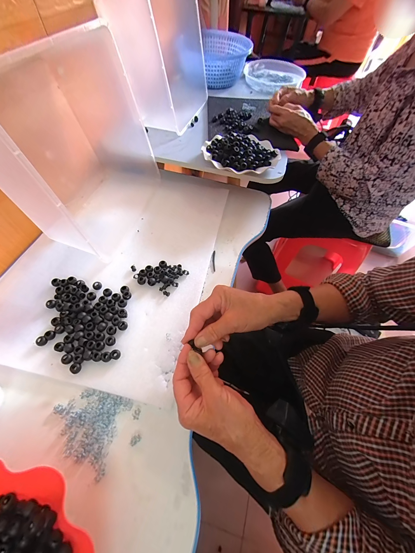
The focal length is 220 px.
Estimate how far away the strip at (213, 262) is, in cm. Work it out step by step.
Edges: (214, 250), (214, 272)
Actual span: about 4.6 cm
Span in the image = 272 - 250 = 22 px
Distance from the camera = focal length * actual span / span in the image = 220 * 4.6 / 22 = 46.0 cm
